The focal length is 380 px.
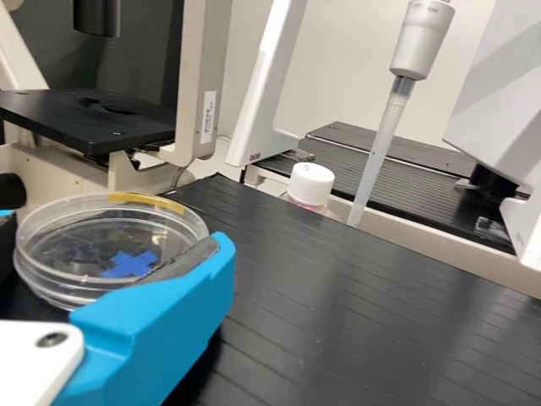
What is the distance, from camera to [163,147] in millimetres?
365

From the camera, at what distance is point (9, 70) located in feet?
1.438

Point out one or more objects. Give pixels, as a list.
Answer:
- petri dish [76, 232]
- blue cross [129, 264]

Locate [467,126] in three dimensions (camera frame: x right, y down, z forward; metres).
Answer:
(0.262, -0.101, 0.511)

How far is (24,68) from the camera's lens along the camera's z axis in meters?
0.456

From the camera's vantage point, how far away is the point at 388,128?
0.340 meters

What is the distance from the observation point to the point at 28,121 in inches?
13.35

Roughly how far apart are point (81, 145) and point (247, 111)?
15.7 cm

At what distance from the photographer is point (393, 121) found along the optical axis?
0.339 metres

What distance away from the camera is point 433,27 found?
11.91 inches

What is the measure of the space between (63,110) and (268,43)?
215 millimetres

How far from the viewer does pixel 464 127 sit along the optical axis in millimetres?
519

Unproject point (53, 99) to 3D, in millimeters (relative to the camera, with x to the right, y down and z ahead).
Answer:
(-231, -110, 409)
